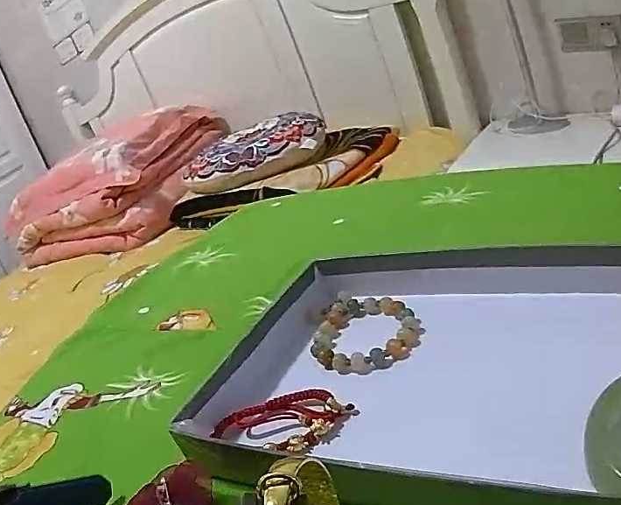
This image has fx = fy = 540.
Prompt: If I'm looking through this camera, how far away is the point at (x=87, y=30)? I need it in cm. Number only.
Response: 190.4

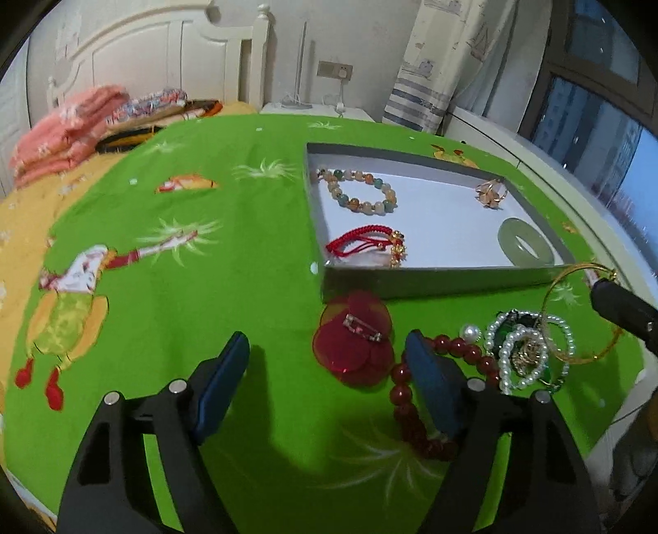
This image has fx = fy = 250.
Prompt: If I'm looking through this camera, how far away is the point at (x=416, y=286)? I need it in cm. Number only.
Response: 15.0

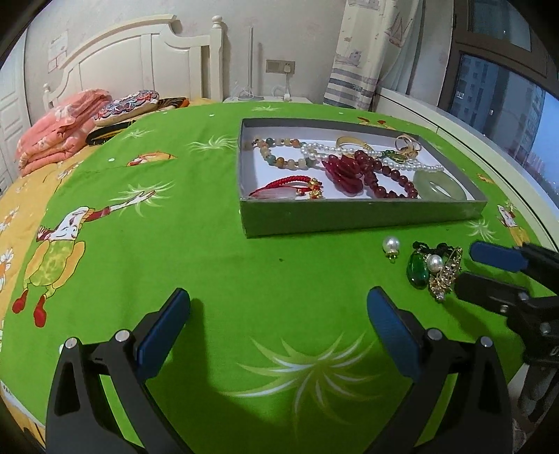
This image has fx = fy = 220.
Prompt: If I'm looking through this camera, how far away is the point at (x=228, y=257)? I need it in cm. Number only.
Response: 13.9

